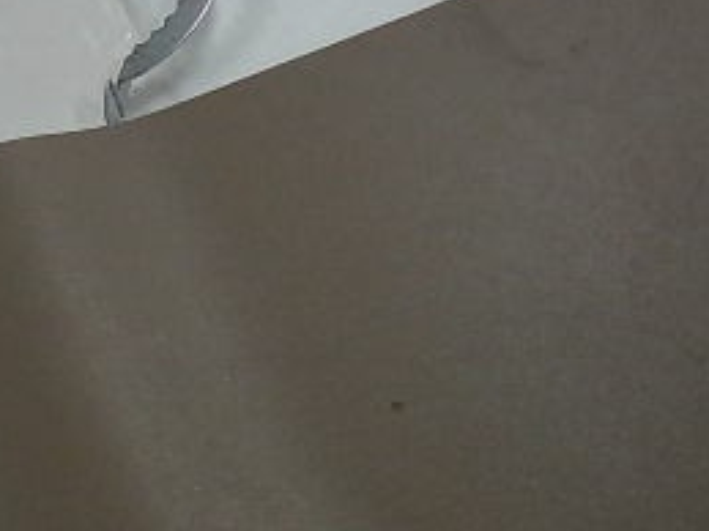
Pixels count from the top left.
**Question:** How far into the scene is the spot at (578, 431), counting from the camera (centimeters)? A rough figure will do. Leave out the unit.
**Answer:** 30

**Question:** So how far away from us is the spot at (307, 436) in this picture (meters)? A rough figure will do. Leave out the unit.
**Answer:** 0.30

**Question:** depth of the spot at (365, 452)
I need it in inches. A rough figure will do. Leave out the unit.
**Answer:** 12

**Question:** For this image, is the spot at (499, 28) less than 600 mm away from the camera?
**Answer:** yes

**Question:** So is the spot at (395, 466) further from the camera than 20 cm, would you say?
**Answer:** yes

